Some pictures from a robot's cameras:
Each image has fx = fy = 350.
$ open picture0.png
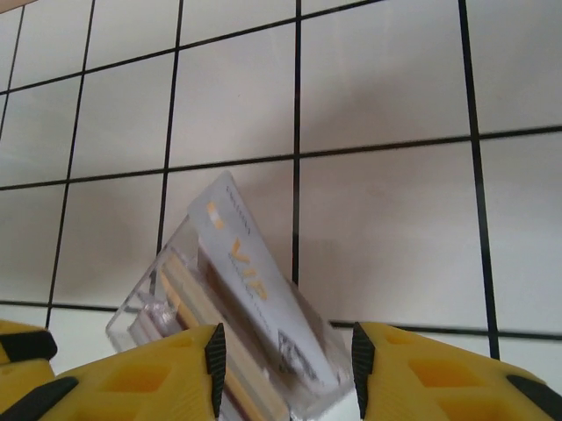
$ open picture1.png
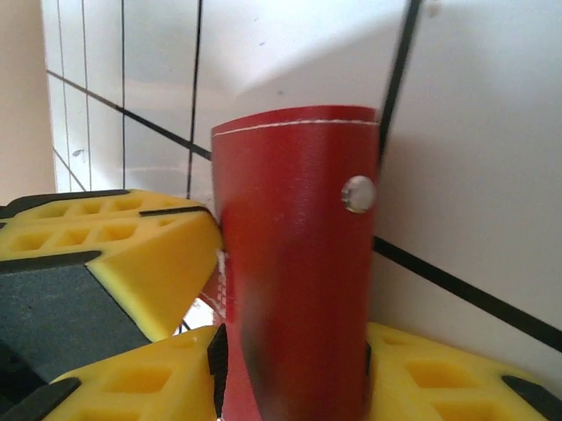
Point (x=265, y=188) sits 7.7 cm from the camera.
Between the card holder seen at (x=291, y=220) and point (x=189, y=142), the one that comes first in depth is the card holder seen at (x=291, y=220).
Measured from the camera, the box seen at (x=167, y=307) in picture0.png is 16.3 cm away.
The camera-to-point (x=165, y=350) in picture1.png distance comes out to 7.4 cm.
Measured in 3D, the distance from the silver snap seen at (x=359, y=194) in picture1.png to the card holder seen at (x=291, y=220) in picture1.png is 1.5 cm.
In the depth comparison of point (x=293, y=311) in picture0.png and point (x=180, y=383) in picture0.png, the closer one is point (x=180, y=383) in picture0.png.
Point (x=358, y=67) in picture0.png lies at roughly 21.5 cm from the camera.
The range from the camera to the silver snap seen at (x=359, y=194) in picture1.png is 6.8 cm.
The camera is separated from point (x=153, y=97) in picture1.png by 19.0 cm.
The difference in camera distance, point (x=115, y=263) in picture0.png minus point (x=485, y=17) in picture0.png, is 5.8 cm.
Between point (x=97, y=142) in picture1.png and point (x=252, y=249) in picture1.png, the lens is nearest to point (x=252, y=249) in picture1.png.
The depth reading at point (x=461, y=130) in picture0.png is 18.7 cm.
